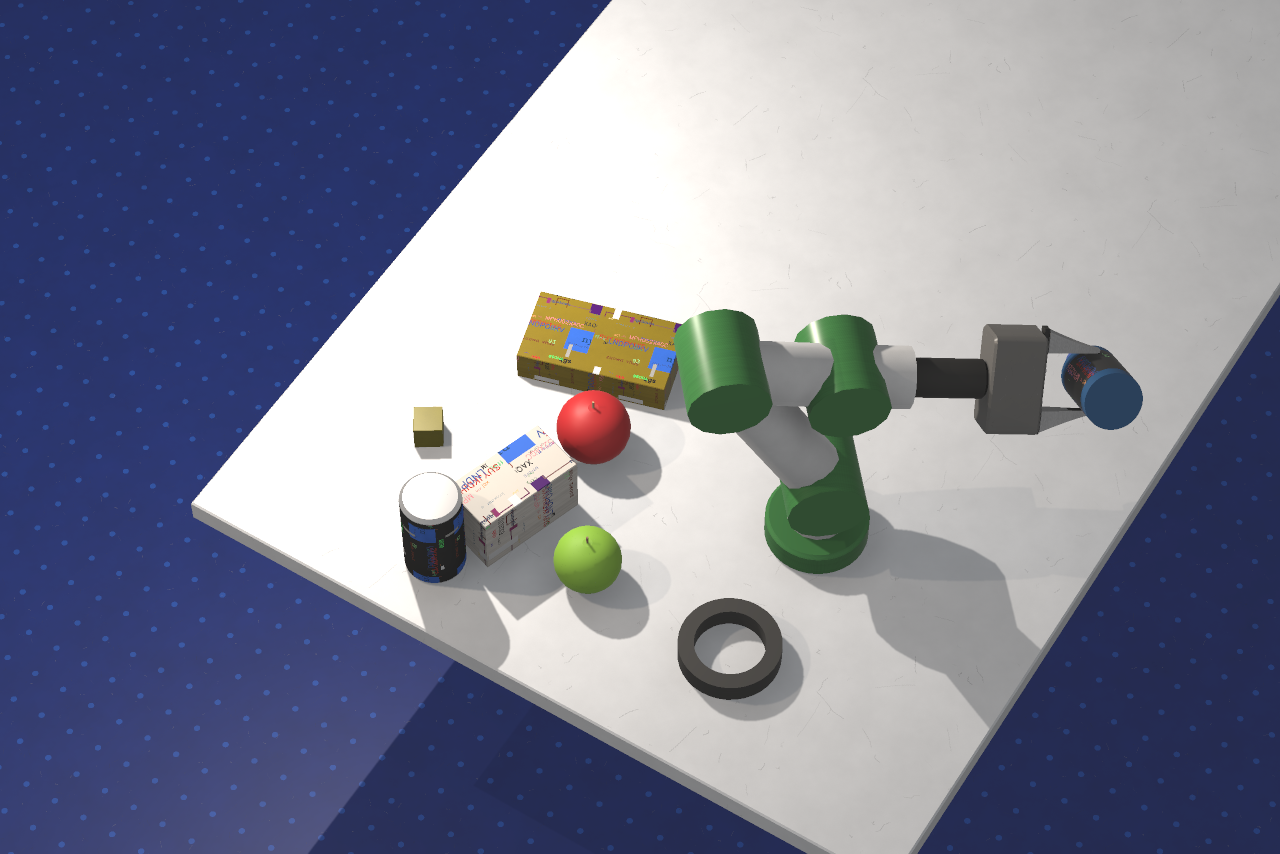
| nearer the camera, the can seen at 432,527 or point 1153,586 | the can seen at 432,527 |
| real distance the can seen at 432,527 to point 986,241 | 0.8 meters |
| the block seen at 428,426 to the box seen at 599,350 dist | 0.2 meters |
